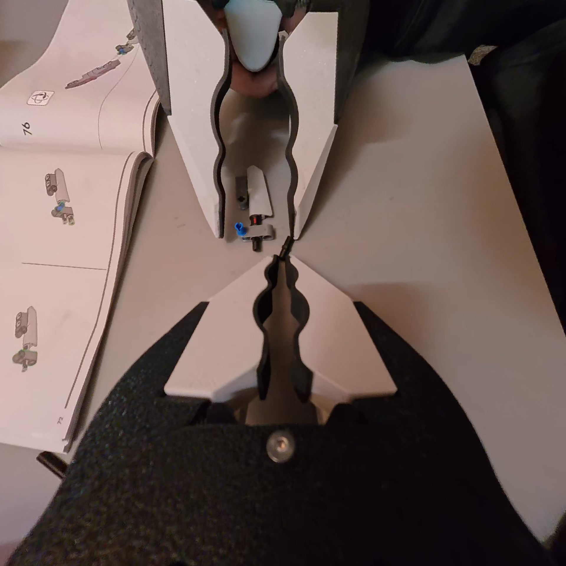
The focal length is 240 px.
Out of the small black pin located at (286, 244) and point (470, 81), closest to the camera is the small black pin located at (286, 244).
The 3D distance between point (425, 109) and the small black pin located at (286, 244) comes to 0.150m.
Taking depth into account, the small grey Lego assembly located at (259, 195) and the open instruction booklet located at (61, 214) are 0.136m apart.
